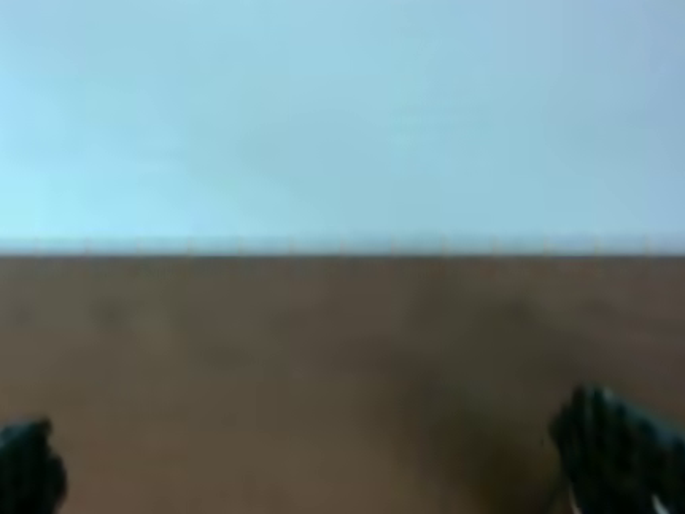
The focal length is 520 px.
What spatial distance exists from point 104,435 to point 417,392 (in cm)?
27.5

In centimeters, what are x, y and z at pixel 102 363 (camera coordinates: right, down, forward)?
(-23.8, 10.6, 48.8)

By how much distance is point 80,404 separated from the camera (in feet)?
1.490

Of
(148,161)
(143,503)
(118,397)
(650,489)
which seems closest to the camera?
(650,489)

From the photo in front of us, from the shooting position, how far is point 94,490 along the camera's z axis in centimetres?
39.5

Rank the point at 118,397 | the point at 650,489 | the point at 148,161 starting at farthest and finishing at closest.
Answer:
the point at 148,161, the point at 118,397, the point at 650,489

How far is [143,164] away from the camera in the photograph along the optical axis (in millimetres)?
531

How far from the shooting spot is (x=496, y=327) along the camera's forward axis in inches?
19.39

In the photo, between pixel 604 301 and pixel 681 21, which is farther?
pixel 604 301

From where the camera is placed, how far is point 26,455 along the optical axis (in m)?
0.082

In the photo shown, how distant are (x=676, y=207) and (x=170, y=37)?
497 mm

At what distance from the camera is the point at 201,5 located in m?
0.418

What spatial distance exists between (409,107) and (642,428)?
16.72 inches

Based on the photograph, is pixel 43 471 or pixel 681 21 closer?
pixel 43 471

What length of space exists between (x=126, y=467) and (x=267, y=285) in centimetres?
22.5

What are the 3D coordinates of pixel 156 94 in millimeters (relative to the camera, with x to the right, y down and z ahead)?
(-177, -155, 474)

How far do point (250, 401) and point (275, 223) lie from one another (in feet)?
0.678

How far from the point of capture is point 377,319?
50.9 centimetres

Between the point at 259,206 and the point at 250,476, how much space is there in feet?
0.915

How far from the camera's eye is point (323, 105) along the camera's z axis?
0.475 meters

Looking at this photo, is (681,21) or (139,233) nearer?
(681,21)

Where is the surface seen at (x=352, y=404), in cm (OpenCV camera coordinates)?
(0.7, 12.6, 44.2)

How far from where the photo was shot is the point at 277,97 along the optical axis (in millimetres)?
470
